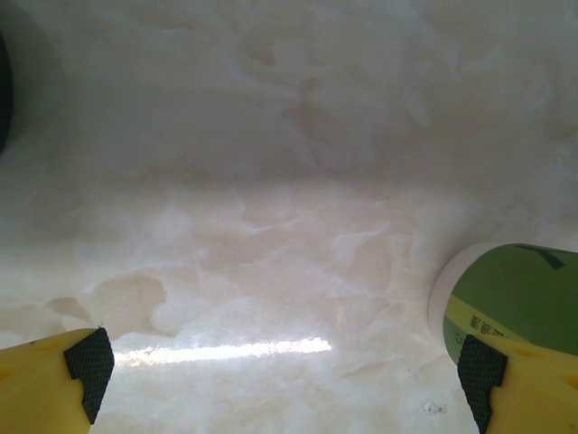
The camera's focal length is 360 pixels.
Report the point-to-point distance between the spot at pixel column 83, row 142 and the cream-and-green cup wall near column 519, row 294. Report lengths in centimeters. 16.1 centimeters.
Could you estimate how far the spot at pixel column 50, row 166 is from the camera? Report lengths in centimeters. 11.9 centimeters.
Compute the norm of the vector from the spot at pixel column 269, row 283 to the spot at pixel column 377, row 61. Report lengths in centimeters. 9.9 centimeters.
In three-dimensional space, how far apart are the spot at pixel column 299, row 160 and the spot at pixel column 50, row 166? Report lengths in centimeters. 8.8 centimeters.
